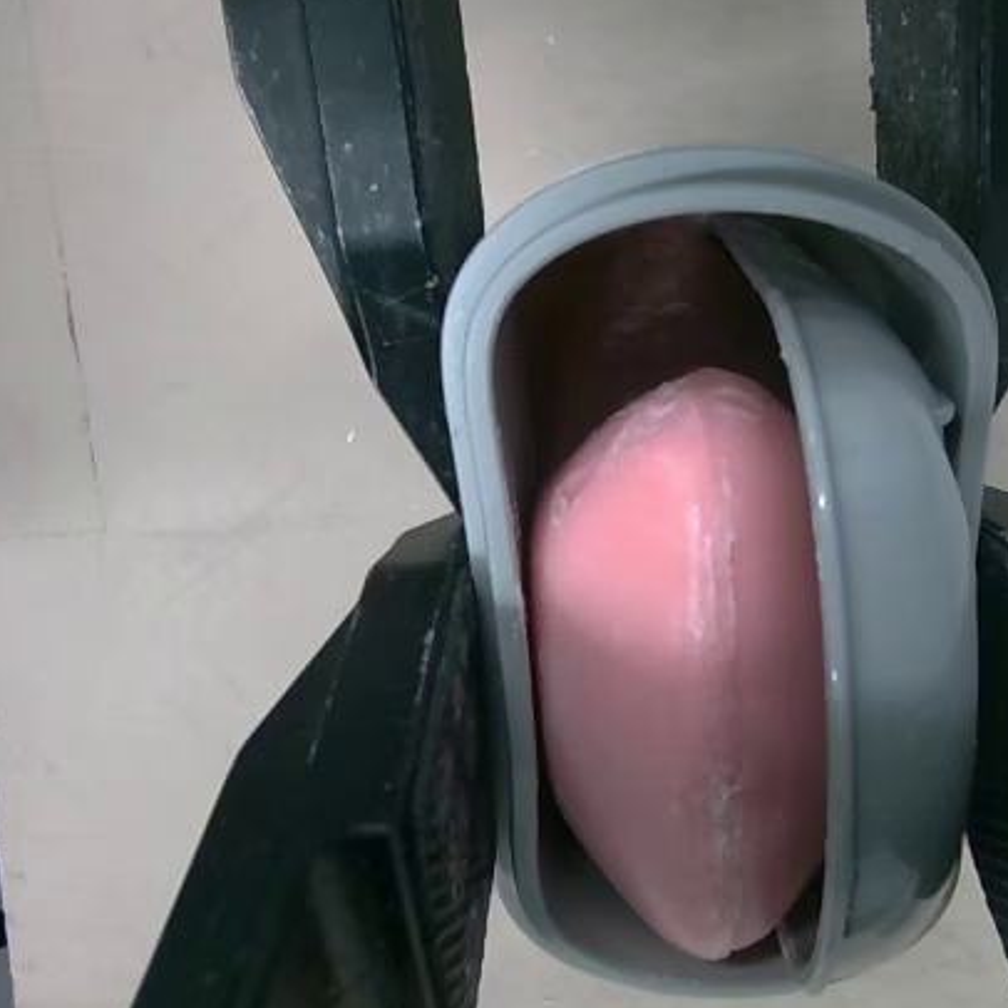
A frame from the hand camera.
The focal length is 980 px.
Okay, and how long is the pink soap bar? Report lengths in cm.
4.0
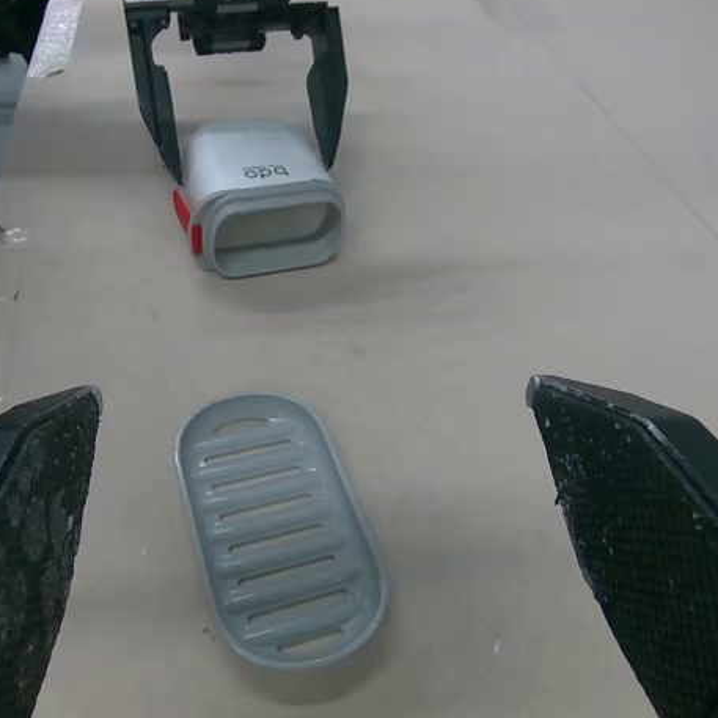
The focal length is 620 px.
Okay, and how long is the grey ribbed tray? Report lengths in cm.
10.0
